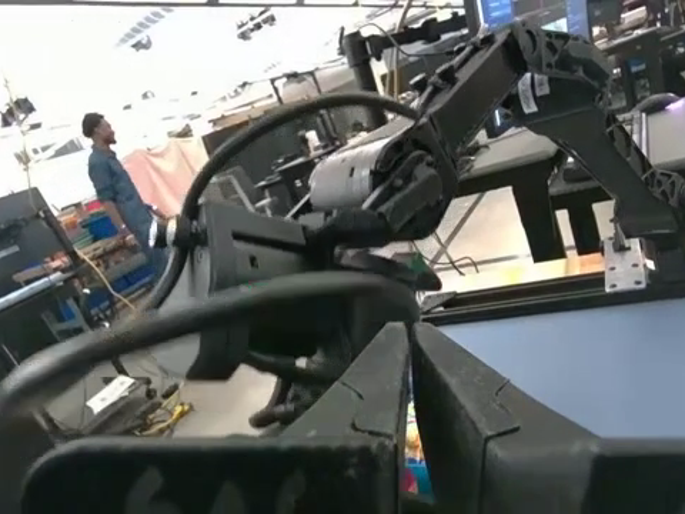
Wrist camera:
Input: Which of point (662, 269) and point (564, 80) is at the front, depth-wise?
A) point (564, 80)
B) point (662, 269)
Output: A)
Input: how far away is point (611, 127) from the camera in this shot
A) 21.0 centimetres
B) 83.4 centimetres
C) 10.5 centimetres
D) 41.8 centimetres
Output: D)
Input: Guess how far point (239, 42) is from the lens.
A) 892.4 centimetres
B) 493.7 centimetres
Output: B)
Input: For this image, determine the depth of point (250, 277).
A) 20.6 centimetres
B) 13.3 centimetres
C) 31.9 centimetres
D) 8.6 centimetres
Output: A)
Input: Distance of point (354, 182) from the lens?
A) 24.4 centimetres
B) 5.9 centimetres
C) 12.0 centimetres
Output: A)
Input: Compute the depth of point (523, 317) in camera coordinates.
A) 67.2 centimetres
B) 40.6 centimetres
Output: A)
